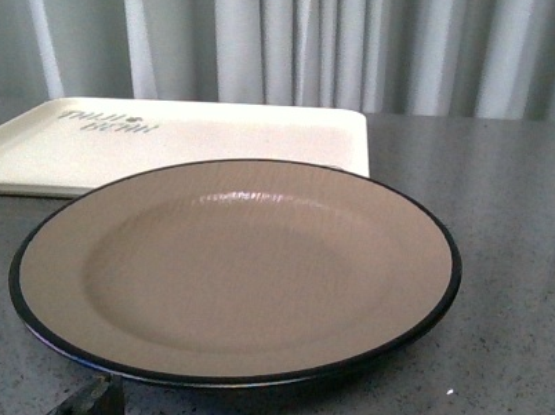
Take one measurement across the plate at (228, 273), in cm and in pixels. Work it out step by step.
Actual span ≈ 21.3 cm
Edges: (10, 273), (460, 273)
Apparent span = 460 - 10 = 450 px
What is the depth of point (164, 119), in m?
0.653
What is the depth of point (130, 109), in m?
0.671
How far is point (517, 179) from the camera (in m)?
0.512
